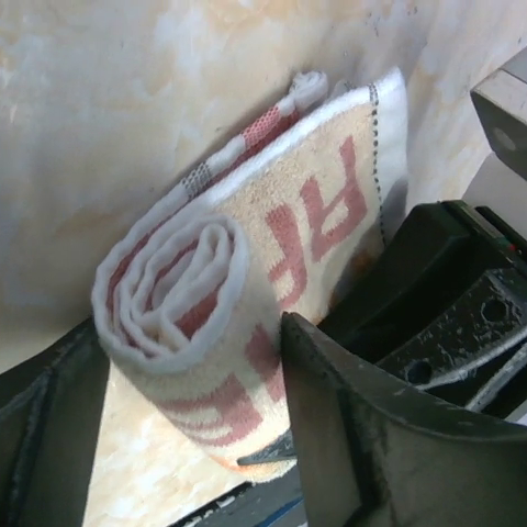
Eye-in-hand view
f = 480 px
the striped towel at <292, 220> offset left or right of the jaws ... 1.4 inches right.
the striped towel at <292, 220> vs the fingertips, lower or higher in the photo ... Higher.
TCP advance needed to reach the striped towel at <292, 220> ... 1.5 inches.
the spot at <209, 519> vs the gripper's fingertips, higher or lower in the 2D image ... Lower.
